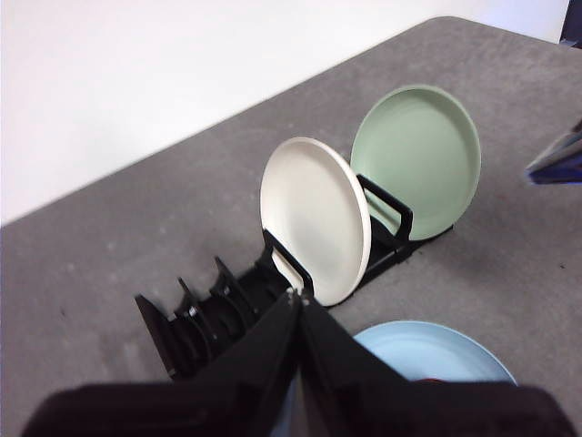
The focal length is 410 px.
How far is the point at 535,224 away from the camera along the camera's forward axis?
54.3 cm

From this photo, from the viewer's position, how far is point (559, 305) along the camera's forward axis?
46.1 centimetres

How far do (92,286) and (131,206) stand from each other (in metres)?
0.170

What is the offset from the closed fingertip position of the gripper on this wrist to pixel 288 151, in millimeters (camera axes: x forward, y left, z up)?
(371, 11, 109)

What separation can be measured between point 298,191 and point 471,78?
487mm

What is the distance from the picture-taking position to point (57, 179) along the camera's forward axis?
2.514ft

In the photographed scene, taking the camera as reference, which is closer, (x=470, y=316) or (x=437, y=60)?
(x=470, y=316)

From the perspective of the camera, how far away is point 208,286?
0.586 metres

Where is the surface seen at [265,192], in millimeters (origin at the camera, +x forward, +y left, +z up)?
(547, 43, 35)

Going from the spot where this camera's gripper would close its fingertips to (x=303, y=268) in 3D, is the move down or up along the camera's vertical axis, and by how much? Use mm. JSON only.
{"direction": "down", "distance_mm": 31}

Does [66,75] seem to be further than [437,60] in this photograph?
No

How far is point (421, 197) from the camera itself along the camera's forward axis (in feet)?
1.755

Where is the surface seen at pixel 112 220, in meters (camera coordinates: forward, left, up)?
(0.718, 0.321, -0.003)

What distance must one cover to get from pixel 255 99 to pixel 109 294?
50.0cm

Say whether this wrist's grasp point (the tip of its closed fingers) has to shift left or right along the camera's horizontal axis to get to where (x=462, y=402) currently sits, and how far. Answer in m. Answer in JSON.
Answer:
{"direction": "right", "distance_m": 0.021}

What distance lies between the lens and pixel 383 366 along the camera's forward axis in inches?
3.36

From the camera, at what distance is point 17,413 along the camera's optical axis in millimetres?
496

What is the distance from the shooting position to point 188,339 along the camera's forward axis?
49.3cm

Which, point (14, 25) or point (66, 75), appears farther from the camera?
point (66, 75)

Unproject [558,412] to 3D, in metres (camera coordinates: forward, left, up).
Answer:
(0.053, -0.034, -0.025)

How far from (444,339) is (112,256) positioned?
50.3 cm

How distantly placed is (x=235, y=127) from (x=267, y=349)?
80.5 cm

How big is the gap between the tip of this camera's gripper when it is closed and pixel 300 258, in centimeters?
39.7

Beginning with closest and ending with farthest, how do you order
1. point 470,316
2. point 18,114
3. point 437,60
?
point 470,316
point 18,114
point 437,60

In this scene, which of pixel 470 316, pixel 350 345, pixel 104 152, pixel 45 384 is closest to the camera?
pixel 350 345

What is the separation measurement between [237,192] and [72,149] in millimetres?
315

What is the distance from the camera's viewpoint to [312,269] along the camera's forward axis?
0.513 m
